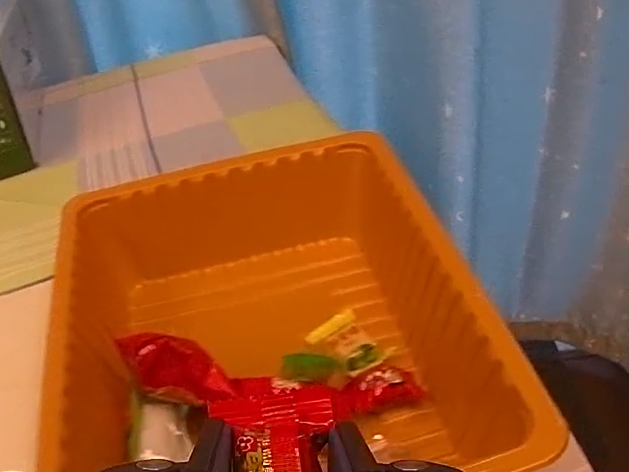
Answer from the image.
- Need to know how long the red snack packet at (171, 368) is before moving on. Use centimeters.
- I'd say 5.8 cm.
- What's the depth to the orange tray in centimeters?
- Depth: 45.5 cm.
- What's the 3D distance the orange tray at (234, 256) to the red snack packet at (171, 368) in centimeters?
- My estimate is 14.2 cm.
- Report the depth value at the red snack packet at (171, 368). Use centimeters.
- The depth is 32.9 cm.
